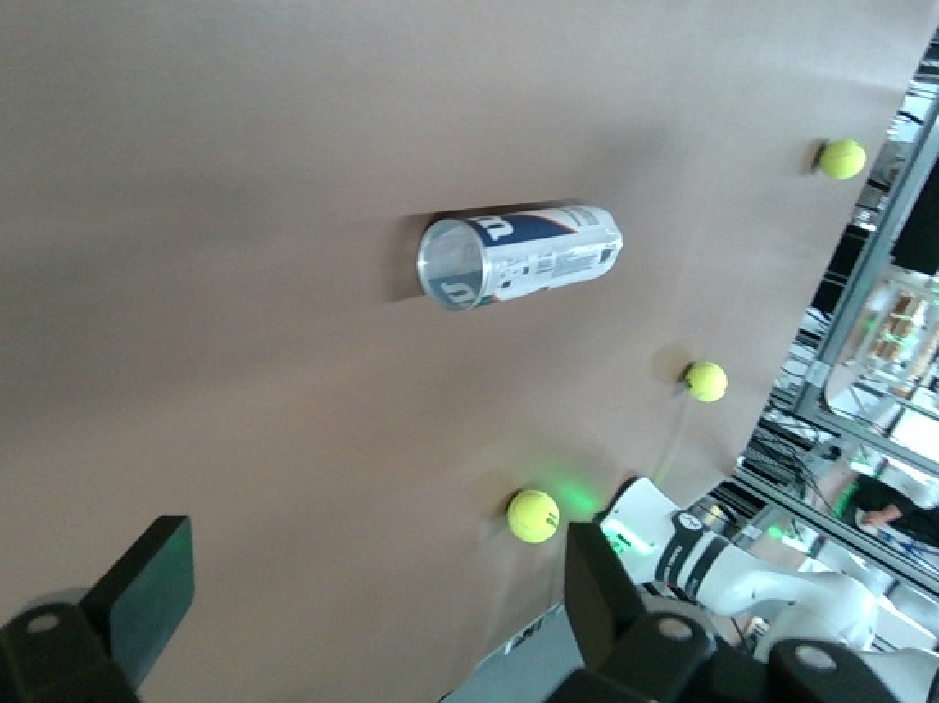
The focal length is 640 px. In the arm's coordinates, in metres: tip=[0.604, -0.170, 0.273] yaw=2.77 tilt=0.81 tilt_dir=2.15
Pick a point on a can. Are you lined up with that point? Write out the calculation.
Can: pixel (477, 261)
Where the gripper would land if lowered vertically: (72, 245)
Error right in the image ≈ 0.267 m
Error up in the image ≈ -0.075 m
Image right, in the arm's axes = (cos(yaw), sin(yaw)) = (cos(2.77), sin(2.77)) = (-0.932, 0.363)
Image up, in the arm's axes = (-sin(yaw), cos(yaw)) = (-0.363, -0.932)
Move = error right × image right + error up × image up = 0.267 × (-0.932, 0.363) + (-0.075) × (-0.363, -0.932) = (-0.222, 0.167) m
New position = tip + move = (0.604, -0.170) + (-0.222, 0.167) = (0.382, -0.003) m
Length of the move = √((-0.222)² + 0.167²) = 0.278 m
Lined up (within 0.02 m)? 0.278 ≥ 0.02, so no
